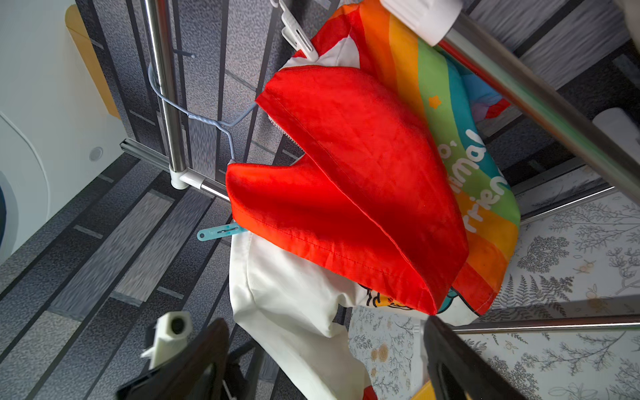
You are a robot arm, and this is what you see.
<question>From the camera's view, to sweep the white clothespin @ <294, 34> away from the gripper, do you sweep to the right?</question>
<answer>no</answer>
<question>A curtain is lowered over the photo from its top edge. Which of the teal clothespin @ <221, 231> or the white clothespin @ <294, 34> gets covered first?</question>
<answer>the white clothespin</answer>
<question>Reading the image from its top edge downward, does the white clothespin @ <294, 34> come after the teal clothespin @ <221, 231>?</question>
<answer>no</answer>
